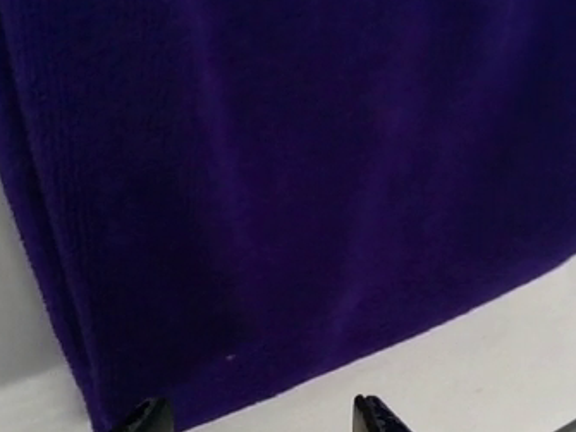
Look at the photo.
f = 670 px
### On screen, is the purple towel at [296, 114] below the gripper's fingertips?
No.

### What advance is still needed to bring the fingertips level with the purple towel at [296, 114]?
Approximately 1.9 inches.

